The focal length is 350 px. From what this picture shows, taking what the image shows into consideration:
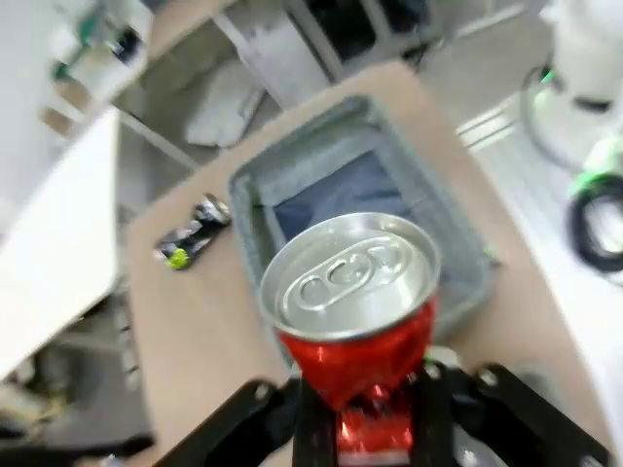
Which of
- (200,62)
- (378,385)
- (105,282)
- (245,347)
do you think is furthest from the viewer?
(200,62)

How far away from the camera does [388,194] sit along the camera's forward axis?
0.43m

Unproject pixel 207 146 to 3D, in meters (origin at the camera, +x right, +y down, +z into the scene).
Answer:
(-0.577, -0.513, 1.853)

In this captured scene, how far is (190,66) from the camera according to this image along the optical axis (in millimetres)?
2275

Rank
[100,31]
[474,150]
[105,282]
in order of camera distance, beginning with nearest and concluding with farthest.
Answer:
[474,150] → [105,282] → [100,31]

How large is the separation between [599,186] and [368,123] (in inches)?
15.01

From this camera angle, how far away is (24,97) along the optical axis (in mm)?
1186

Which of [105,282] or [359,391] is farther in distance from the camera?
[105,282]

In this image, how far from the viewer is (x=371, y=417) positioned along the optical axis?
9.2 centimetres

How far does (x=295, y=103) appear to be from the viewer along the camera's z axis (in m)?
1.67

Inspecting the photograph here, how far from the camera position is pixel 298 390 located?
0.337 feet

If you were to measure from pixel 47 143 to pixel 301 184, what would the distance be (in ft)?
5.10

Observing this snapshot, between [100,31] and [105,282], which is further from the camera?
[100,31]

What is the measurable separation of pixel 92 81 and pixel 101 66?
7.5 centimetres

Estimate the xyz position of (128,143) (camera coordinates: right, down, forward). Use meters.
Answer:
(-1.142, -0.595, 1.942)

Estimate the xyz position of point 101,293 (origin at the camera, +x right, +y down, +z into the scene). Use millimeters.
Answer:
(-450, 117, 656)

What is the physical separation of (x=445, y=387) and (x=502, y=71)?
1.64 metres

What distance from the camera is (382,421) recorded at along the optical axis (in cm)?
9.1

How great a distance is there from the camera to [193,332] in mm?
501

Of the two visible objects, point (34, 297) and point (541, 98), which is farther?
point (34, 297)

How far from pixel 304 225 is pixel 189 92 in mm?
2097

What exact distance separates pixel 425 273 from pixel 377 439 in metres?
0.05

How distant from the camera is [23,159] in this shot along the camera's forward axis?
1.19 m
